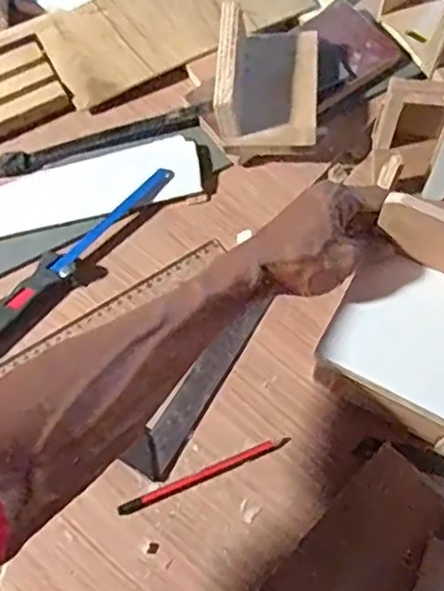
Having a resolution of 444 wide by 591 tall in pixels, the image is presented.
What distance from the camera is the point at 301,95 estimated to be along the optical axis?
61.1 centimetres

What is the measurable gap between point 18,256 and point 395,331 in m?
0.35

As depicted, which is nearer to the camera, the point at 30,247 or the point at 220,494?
the point at 220,494

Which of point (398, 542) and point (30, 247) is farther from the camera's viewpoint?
point (30, 247)

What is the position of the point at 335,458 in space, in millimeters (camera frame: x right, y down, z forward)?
(92, 130, 551)

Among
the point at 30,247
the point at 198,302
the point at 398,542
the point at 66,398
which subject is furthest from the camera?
the point at 30,247

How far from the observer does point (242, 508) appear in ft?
1.78

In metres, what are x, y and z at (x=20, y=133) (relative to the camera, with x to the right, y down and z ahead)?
(-0.200, -0.161, 0.668)

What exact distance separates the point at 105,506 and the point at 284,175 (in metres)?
0.33

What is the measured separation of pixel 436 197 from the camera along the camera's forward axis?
610 millimetres

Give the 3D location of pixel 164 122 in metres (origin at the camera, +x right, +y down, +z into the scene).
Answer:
(-0.056, -0.170, 0.654)

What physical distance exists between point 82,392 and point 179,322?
2.92 inches

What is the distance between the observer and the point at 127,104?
0.68 meters

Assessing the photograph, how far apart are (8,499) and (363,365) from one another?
255 millimetres

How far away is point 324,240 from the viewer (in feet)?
1.50

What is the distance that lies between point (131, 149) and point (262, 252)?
0.825ft

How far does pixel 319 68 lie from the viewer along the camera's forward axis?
0.64 meters

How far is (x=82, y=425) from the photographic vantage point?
0.37m

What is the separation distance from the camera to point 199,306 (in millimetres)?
423

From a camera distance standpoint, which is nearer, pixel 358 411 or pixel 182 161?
pixel 358 411

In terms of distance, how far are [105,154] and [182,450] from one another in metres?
0.29

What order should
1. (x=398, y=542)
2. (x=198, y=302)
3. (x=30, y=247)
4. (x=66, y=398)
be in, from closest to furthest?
1. (x=66, y=398)
2. (x=198, y=302)
3. (x=398, y=542)
4. (x=30, y=247)

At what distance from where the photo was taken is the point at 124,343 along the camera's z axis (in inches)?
15.68
